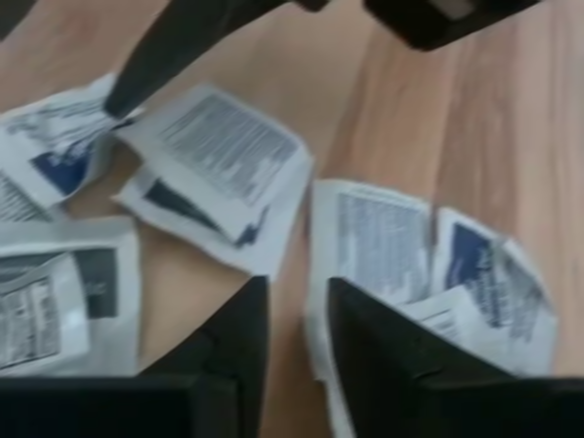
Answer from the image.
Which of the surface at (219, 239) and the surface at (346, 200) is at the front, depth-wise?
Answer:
surface at (219, 239)
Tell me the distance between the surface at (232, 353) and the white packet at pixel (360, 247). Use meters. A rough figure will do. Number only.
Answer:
0.08
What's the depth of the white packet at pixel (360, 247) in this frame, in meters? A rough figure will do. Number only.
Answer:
0.14
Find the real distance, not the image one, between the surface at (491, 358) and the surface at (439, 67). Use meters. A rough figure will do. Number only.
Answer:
0.13
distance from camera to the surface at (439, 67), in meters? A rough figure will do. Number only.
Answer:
0.19
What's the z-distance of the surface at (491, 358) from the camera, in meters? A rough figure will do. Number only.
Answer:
0.13
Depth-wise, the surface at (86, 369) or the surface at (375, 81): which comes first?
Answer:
surface at (86, 369)
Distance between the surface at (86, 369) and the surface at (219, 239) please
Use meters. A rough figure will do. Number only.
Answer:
0.05
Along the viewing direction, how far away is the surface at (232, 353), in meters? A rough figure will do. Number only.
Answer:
0.06
